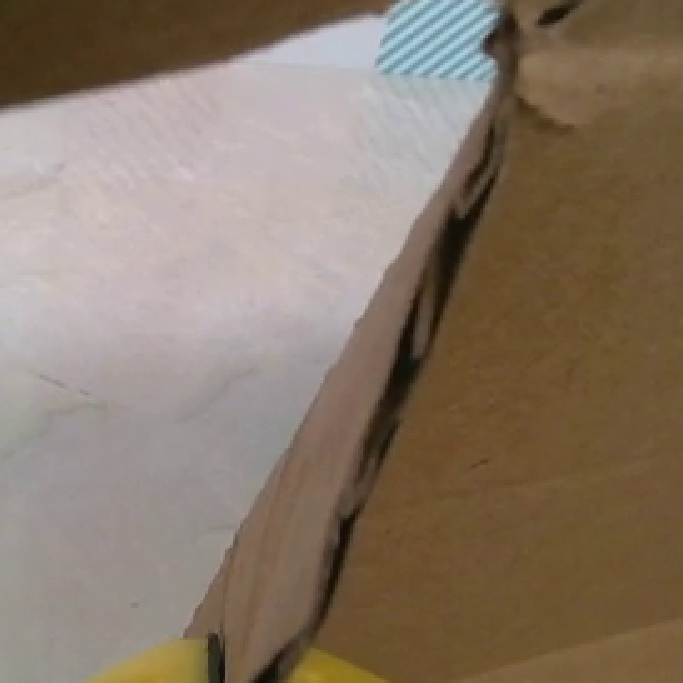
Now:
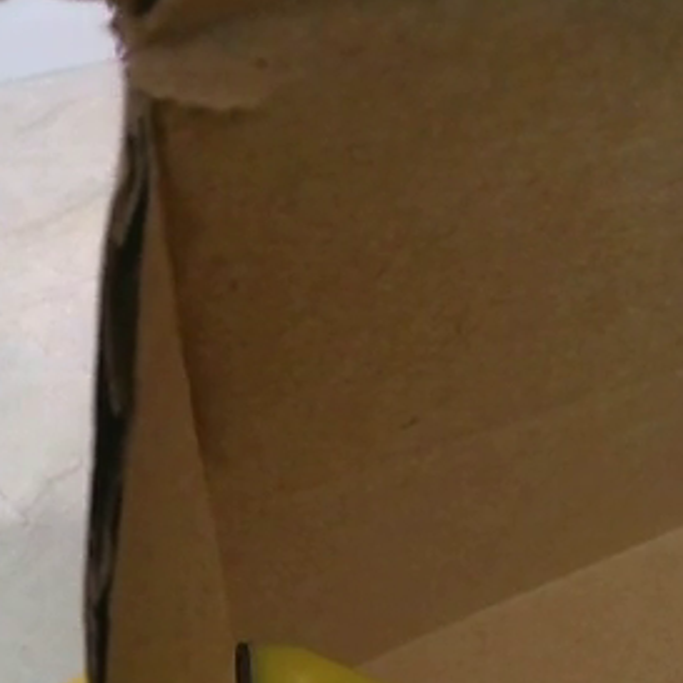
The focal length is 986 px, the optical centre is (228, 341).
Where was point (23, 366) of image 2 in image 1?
out of view
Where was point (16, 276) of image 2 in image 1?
out of view
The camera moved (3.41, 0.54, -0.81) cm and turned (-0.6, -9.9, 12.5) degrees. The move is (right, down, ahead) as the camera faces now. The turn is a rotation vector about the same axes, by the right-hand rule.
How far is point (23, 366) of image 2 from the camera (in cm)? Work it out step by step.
Same point in image 1: out of view, so can't triangulate
Depth ~ 33.4 cm
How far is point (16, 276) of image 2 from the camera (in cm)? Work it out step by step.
Same point in image 1: out of view, so can't triangulate
Depth ~ 37.6 cm
